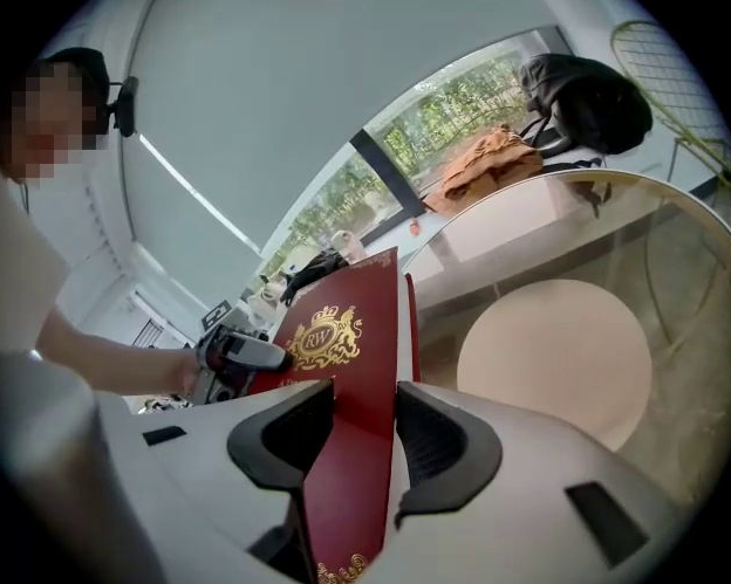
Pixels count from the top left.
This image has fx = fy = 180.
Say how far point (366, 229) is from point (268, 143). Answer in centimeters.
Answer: about 61.5 cm
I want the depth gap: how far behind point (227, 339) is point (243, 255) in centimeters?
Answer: about 87.0 cm
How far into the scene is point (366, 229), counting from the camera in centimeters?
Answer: about 93.2 cm
